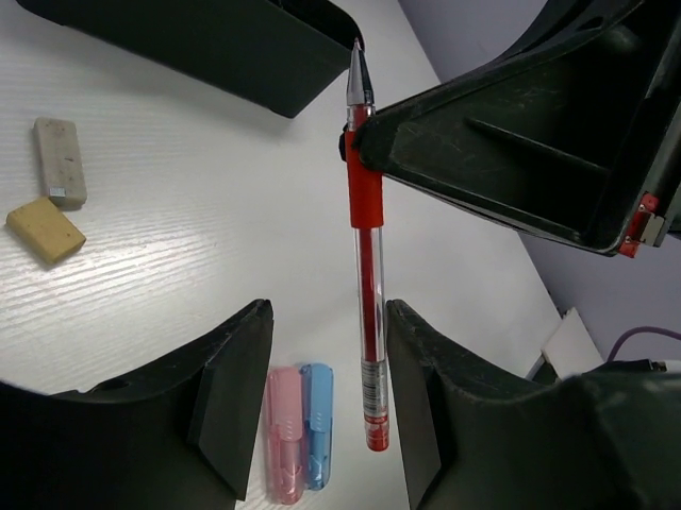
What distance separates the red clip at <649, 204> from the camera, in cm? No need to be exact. 12 cm or so.
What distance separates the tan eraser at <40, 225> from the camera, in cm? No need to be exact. 22 cm or so.
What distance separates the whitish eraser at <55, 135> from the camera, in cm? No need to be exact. 25 cm or so.
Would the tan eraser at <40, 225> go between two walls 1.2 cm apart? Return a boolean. false
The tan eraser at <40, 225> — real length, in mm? close to 34 mm
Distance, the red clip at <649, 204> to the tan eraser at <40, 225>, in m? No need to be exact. roughly 0.27 m
